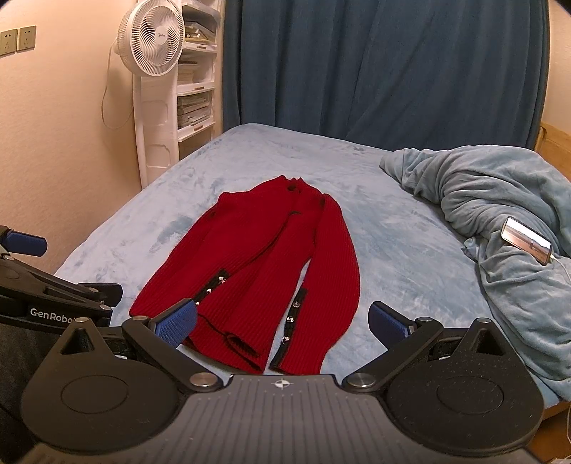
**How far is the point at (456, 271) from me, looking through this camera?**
about 60.2 centimeters

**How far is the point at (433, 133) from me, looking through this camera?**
about 132.4 centimeters

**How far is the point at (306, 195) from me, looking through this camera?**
about 75.9 centimeters

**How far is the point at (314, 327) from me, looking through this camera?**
about 42.6 centimeters

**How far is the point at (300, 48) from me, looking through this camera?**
about 120.6 centimeters

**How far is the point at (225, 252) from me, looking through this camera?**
about 49.6 centimeters

